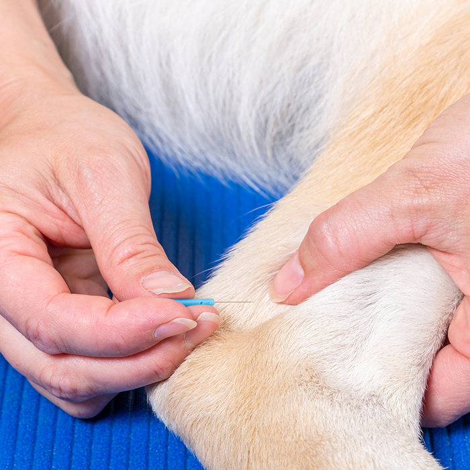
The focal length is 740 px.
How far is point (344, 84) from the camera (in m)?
0.353
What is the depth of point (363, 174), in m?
0.329
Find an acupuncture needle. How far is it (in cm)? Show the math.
Position in the image: (205, 301)
Endpoints: (172, 299), (252, 302)
Apparent size = √((252 - 172)² + (302 - 299)²) = 80 px
True size ≈ 3.3 cm
Distance from the camera = focal length × true size / apparent size = 740 × 3.3 / 80 = 30.5 cm
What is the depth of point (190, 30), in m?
0.376
